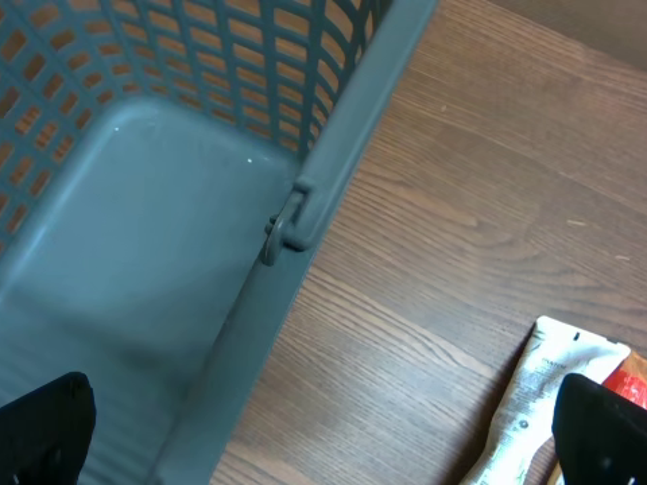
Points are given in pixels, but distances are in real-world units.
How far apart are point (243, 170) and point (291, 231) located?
29.4 cm

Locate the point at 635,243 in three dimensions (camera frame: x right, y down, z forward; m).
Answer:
(0.309, 0.001, 0.434)

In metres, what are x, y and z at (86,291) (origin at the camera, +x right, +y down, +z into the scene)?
(-0.209, 0.043, 0.382)

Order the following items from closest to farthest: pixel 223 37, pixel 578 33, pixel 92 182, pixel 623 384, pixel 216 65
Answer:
1. pixel 223 37
2. pixel 216 65
3. pixel 623 384
4. pixel 92 182
5. pixel 578 33

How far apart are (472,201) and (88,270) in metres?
0.370

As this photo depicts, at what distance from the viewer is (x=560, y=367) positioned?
14.01 inches

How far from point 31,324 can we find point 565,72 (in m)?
0.594

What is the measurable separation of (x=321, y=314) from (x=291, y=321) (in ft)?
0.092

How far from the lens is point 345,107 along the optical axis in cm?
15.2

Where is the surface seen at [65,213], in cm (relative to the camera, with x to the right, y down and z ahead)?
(-23.8, -2.7, 39.9)

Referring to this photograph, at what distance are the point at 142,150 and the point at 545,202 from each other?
403 millimetres

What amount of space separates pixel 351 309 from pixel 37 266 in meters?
0.286

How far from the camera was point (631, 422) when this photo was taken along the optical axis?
70 millimetres

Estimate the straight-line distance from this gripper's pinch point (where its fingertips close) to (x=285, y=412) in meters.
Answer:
0.313

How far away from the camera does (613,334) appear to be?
1.341 feet

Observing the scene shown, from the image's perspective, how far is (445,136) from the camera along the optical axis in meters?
0.463

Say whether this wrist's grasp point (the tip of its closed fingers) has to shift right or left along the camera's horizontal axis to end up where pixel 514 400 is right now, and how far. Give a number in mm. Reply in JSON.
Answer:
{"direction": "right", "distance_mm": 158}

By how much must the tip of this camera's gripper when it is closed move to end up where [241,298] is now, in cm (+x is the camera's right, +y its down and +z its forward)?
(-2.4, -1.6, 4.5)

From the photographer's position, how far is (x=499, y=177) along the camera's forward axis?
1.479 feet

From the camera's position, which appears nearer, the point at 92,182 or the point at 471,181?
the point at 92,182

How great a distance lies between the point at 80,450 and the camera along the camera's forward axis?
0.288 feet

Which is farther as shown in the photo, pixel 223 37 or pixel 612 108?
pixel 612 108

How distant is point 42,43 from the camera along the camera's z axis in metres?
0.335

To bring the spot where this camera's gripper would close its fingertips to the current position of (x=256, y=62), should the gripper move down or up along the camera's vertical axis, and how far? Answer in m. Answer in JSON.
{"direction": "up", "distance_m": 0.165}

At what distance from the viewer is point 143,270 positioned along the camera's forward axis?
1.276 ft

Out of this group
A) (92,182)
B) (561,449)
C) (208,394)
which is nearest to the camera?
(561,449)

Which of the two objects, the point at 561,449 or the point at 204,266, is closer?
the point at 561,449
